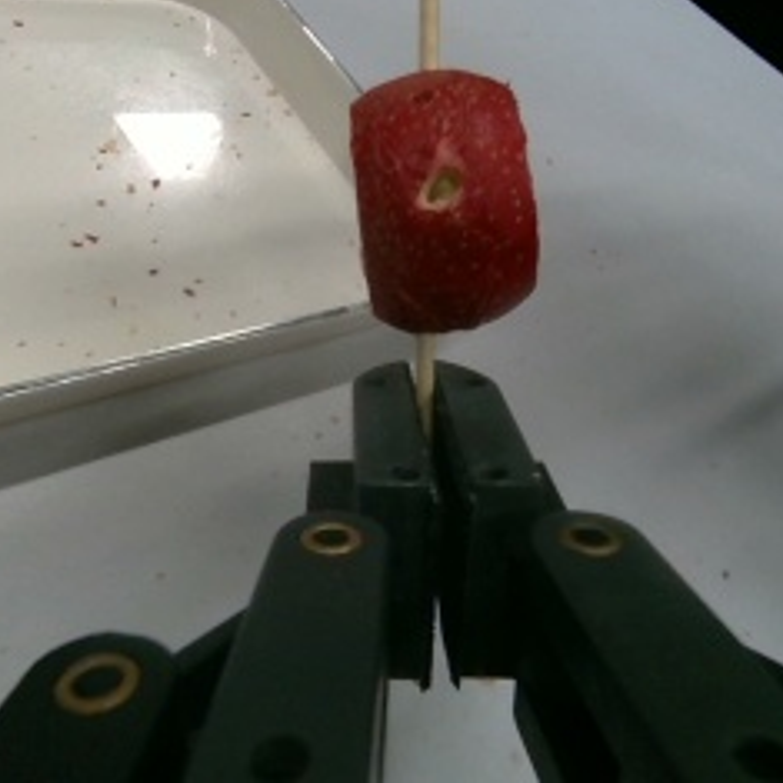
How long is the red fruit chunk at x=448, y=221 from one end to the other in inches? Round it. 1
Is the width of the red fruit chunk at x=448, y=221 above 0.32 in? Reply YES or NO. YES.
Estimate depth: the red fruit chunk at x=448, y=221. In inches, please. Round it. 3
